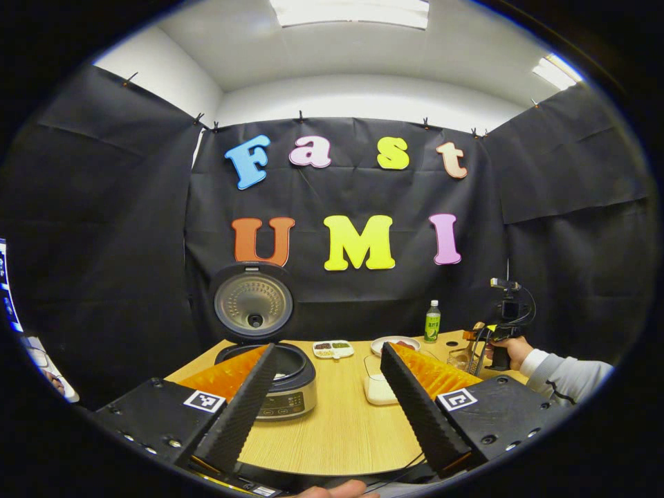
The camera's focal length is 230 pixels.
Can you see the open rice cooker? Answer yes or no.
yes

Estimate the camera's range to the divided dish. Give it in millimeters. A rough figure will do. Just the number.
770

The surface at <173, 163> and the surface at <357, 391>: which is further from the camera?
surface at <173, 163>

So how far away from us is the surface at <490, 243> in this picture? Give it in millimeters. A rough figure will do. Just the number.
1005

